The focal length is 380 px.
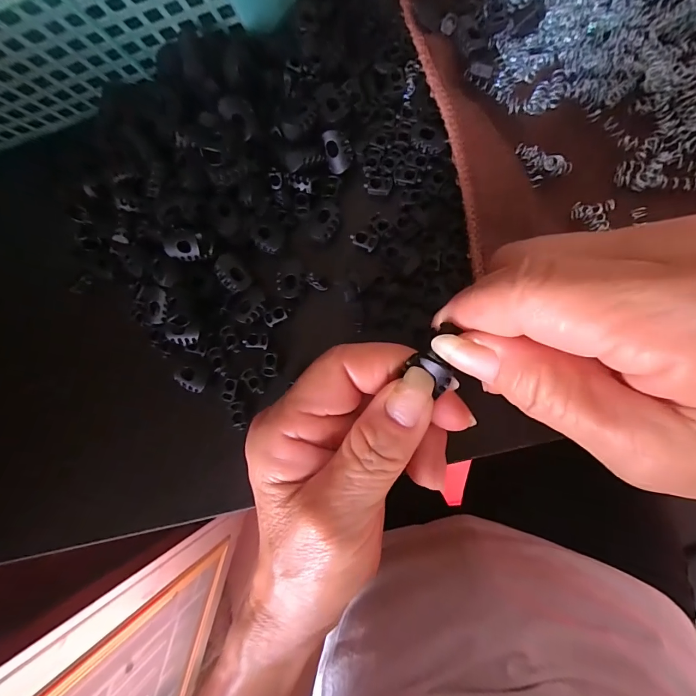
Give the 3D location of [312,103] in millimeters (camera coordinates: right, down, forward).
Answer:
(-19, -131, 205)

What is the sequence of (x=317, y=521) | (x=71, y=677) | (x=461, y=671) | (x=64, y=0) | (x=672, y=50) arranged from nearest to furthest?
(x=317, y=521), (x=64, y=0), (x=672, y=50), (x=461, y=671), (x=71, y=677)

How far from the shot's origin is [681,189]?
184 mm

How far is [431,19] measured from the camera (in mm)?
205

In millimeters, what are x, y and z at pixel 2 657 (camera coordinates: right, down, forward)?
(-319, 285, 353)

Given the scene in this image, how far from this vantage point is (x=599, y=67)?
0.627 ft

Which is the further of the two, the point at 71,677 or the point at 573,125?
the point at 71,677

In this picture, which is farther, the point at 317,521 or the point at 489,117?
the point at 489,117

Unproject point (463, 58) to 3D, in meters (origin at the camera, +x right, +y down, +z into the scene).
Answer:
(0.061, -0.154, 0.203)

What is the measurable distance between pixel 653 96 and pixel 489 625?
0.309 m

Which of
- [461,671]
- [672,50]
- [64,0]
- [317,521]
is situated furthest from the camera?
[461,671]

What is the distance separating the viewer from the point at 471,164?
0.633ft

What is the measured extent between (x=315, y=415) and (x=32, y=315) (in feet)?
1.548

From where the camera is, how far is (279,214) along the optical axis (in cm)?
21.4

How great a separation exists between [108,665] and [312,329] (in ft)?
2.020

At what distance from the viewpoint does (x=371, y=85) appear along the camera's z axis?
212 millimetres

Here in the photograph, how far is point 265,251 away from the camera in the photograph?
214 millimetres

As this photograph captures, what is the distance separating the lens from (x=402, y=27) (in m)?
0.213

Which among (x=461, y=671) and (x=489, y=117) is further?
(x=461, y=671)

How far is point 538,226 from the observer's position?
7.42 inches

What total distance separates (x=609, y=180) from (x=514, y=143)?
0.049m

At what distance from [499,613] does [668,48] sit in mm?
326

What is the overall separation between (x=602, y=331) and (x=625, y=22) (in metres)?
0.200
